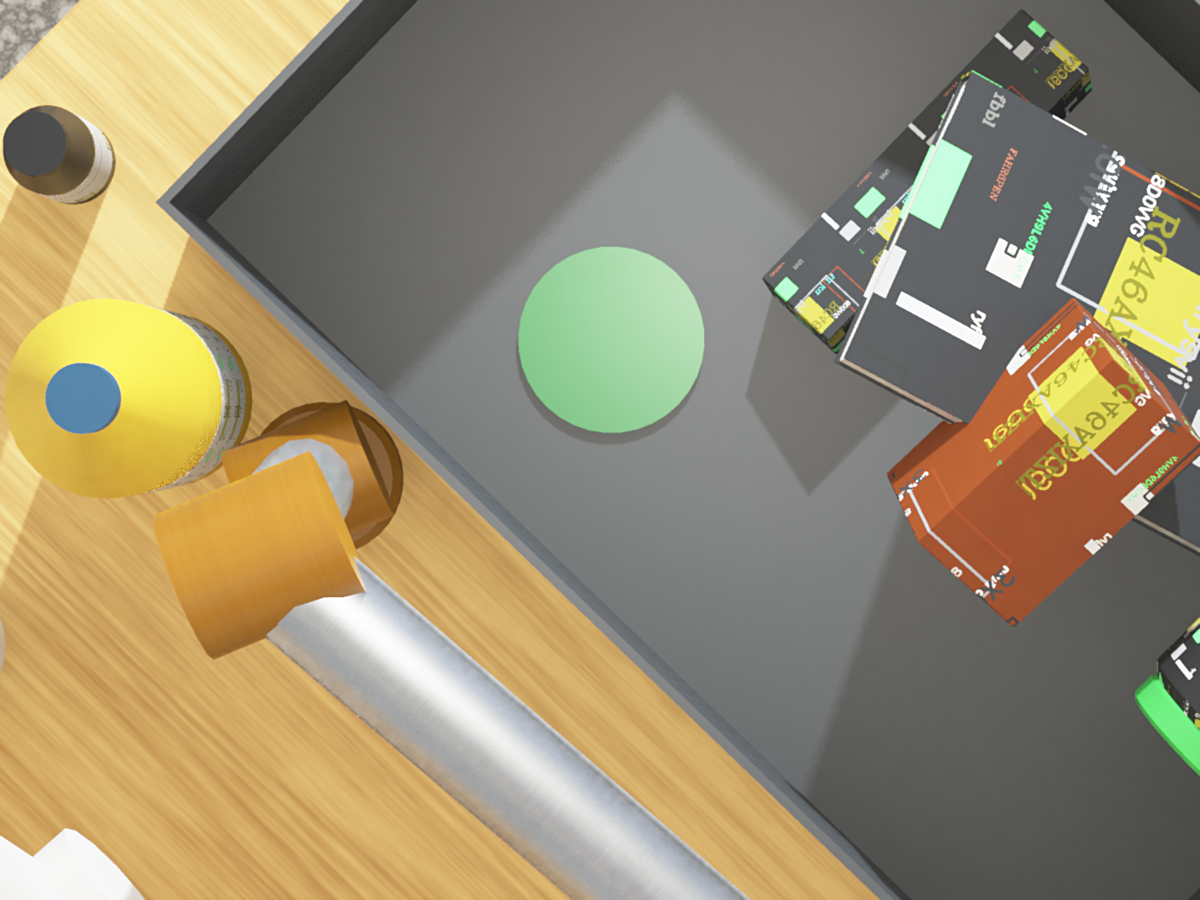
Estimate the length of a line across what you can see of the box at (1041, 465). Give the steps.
Physical size: about 13.0 cm
Edge pixels: (940, 561), (1145, 368)
Size in pixels = sqrt((1145 - 940)^2 + (561 - 368)^2) = 282 px
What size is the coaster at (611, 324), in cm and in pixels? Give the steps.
Physical size: about 9.2 cm
Edge pixels: (611, 247), (611, 432)
Size in pixels = 432 - 247 = 185 px
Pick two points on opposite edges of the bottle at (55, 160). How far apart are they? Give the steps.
Physical size: about 4.1 cm
Edge pixels: (39, 193), (77, 116)
Size in pixels = sqrt((77 - 39)^2 + (193 - 116)^2) = 86 px
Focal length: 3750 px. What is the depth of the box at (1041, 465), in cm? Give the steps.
Depth = focal length * physical size / size in pixels = 3750 * 13.0 / 282 = 172.9 cm
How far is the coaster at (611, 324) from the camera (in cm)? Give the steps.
Depth = focal length * physical size / size in pixels = 3750 * 9.2 / 185 = 186.5 cm
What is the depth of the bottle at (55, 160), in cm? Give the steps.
Depth = focal length * physical size / size in pixels = 3750 * 4.1 / 86 = 178.8 cm
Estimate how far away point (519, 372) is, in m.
1.881
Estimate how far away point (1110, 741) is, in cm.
188.4
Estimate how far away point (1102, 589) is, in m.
1.883
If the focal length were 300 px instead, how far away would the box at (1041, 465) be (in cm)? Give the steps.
Depth = focal length * physical size / size in pixels = 300 * 13.0 / 282 = 13.8 cm
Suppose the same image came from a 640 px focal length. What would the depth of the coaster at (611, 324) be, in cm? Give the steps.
Depth = focal length * physical size / size in pixels = 640 * 9.2 / 185 = 31.8 cm
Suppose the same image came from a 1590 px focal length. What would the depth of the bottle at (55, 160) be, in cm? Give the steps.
Depth = focal length * physical size / size in pixels = 1590 * 4.1 / 86 = 75.8 cm
